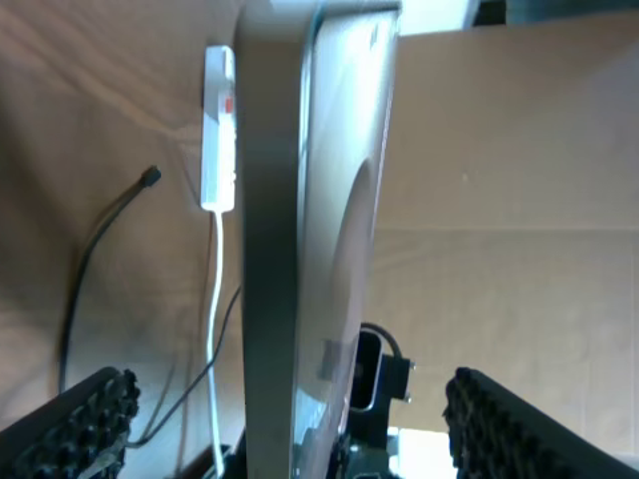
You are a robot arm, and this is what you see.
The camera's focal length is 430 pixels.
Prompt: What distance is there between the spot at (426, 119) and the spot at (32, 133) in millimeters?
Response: about 756 mm

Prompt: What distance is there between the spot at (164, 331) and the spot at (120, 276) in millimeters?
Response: about 102 mm

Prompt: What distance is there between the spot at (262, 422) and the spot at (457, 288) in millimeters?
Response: about 847 mm

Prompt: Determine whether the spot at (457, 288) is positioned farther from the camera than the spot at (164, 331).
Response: yes

